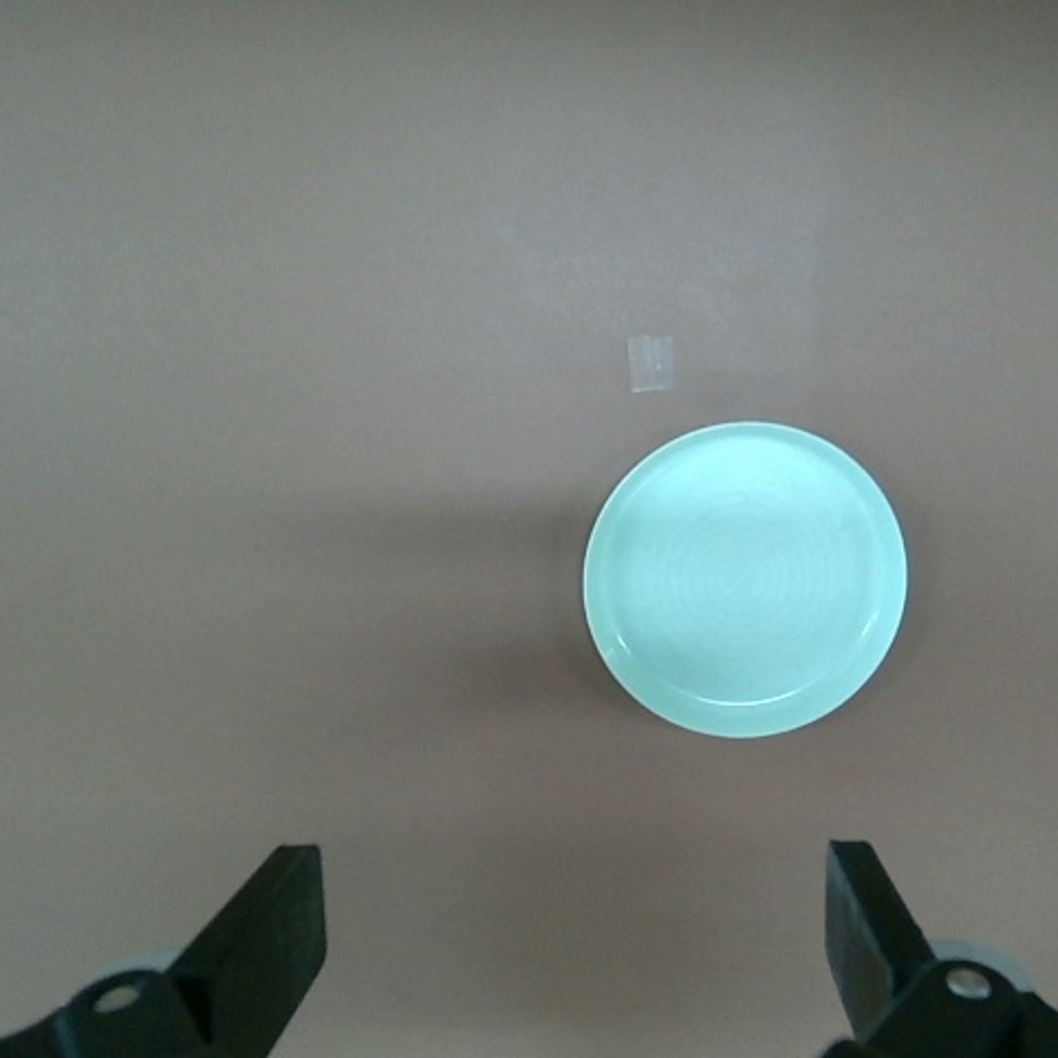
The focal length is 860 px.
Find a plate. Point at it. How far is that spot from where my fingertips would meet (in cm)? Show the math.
Where the fingertips would meet: at (574, 861), depth ≈ 16.4 cm
Plate: at (746, 552), depth ≈ 49.6 cm
Ahead = object depth − fingertip depth = 49.6 − 16.4 = 33.2 cm
Right of the fingertips ≈ 7.8 cm
Down from the fingertips ≈ -5.4 cm
Distance = √(ahead² + right² + down²) = √(33.2² + 7.8² + (-5.4)²) = 34.5 cm
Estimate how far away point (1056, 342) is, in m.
0.478
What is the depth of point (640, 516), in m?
0.491
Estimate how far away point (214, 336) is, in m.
0.470
